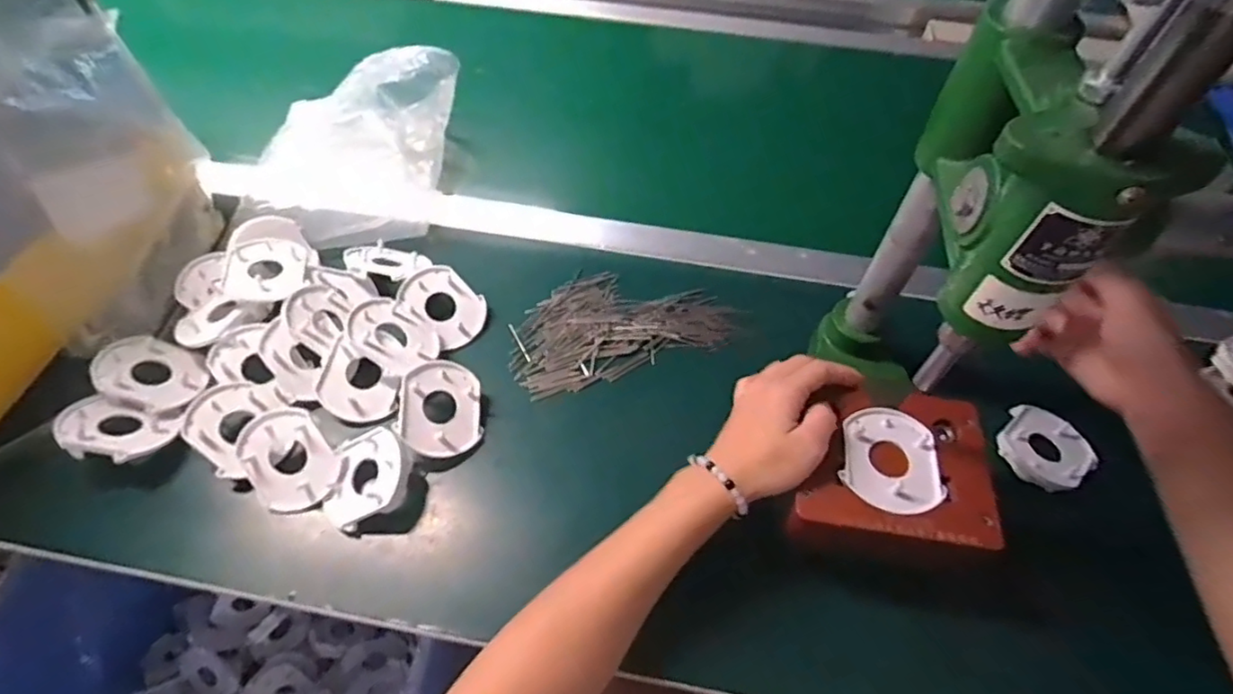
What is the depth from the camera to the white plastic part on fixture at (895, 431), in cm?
38.7
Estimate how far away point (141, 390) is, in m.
0.454
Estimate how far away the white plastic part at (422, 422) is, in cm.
45.0
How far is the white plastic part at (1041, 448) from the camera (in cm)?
46.5
